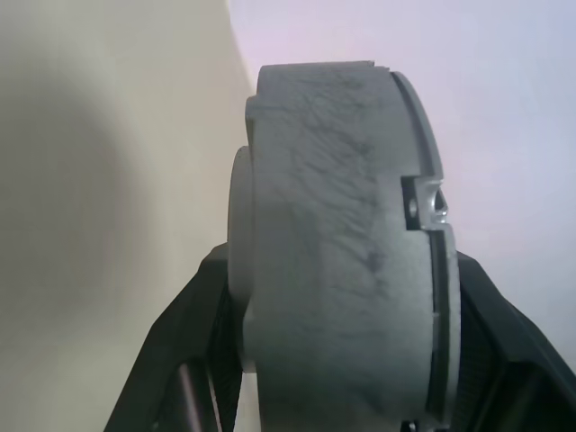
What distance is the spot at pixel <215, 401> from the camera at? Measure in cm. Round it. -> 6 cm
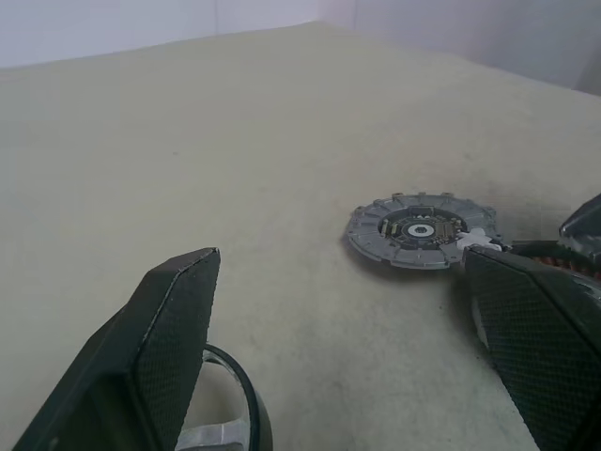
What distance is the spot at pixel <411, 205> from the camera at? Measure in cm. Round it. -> 24 cm
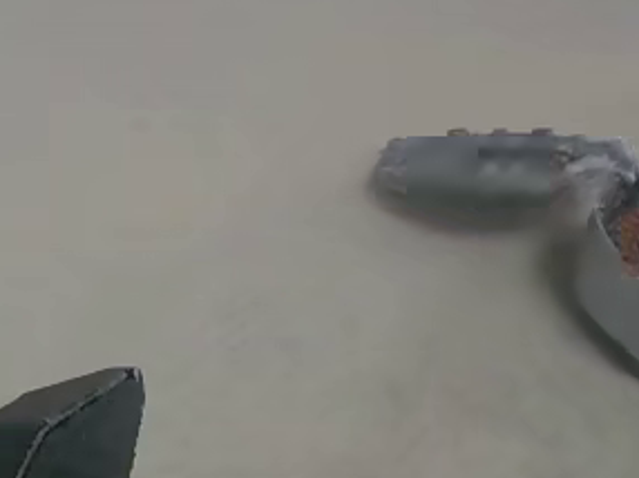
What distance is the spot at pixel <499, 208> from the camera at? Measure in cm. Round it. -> 30 cm
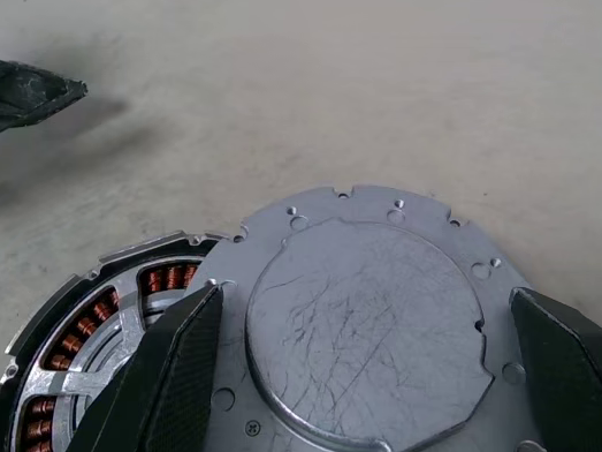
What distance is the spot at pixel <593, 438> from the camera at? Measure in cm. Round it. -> 7 cm
